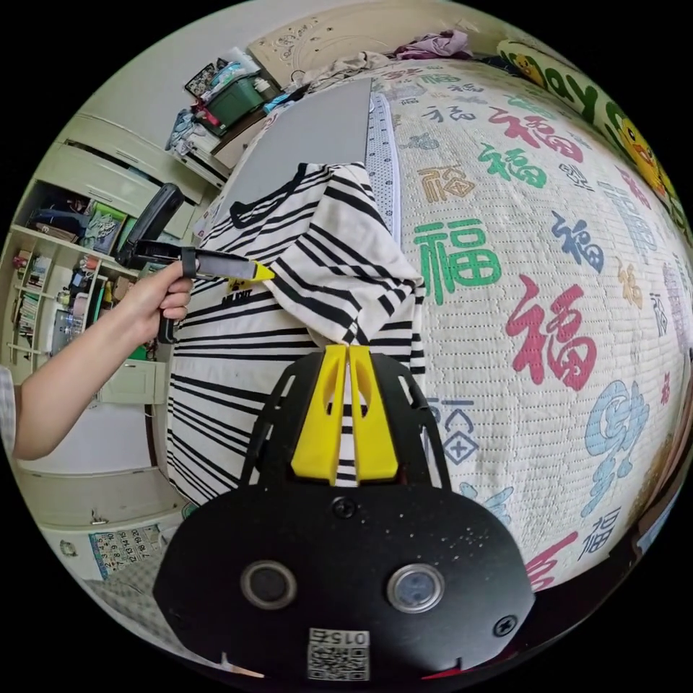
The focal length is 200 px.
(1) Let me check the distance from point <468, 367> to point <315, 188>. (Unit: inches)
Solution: 15.2
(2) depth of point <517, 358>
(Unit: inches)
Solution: 6.8
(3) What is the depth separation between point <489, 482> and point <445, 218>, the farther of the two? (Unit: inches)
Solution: 2.1
